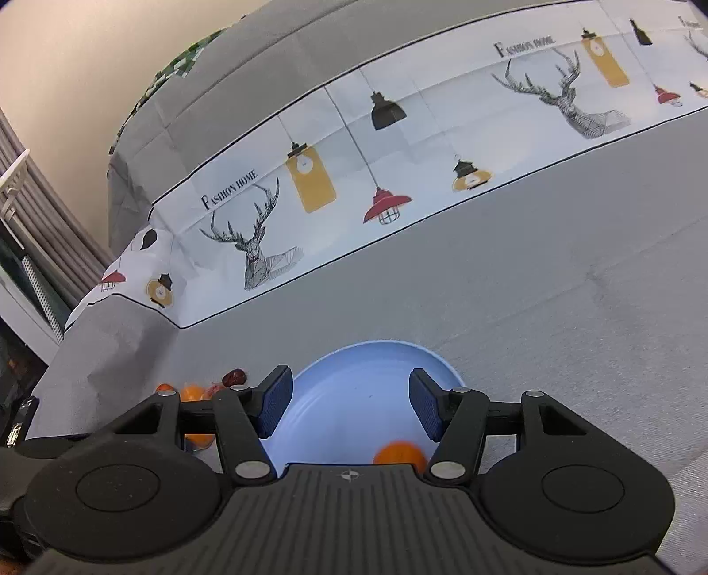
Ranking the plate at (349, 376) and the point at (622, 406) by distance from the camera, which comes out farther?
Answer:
plate at (349, 376)
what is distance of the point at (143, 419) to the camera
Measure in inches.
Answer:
2.8
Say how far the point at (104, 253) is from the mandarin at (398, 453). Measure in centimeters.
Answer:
120.3
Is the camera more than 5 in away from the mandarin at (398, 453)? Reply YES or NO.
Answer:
YES.
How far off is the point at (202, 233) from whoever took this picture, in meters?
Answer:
0.627
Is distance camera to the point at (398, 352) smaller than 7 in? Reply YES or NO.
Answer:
NO.
